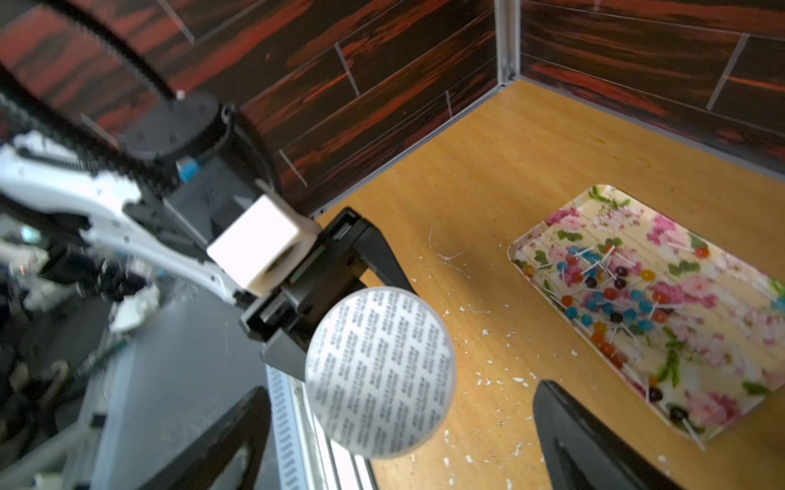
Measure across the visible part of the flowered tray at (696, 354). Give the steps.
True size ~ 21.2 cm
Edge pixels: (604, 357), (717, 247)
Size in pixels = sqrt((717 - 604)**2 + (357 - 247)**2) = 158 px
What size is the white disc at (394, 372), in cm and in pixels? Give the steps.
True size ~ 5.4 cm
Edge pixels: (305, 372), (456, 372)
Size in pixels = 456 - 305 = 151 px
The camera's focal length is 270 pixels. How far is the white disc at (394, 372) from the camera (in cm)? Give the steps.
Distance = focal length * true size / size in pixels = 270 * 5.4 / 151 = 9.7 cm
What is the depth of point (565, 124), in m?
0.592
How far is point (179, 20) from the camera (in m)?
0.461
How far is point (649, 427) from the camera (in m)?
0.308
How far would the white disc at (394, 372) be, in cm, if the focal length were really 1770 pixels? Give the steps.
Distance = focal length * true size / size in pixels = 1770 * 5.4 / 151 = 63.3 cm
